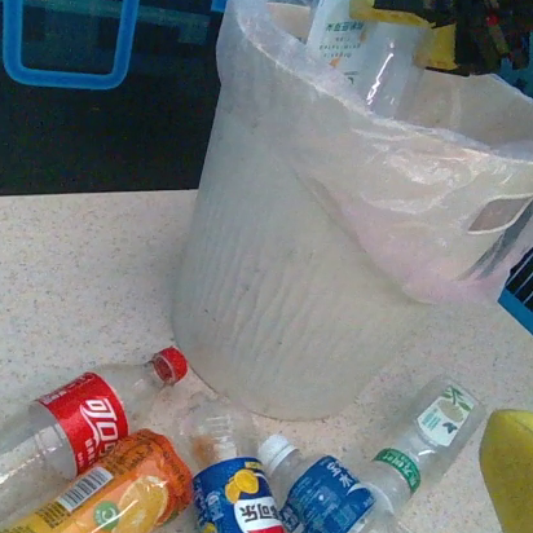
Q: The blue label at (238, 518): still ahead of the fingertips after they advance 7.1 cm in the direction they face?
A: Yes.
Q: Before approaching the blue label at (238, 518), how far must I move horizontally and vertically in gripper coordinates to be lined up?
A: 0.5 cm right, 23.3 cm down.
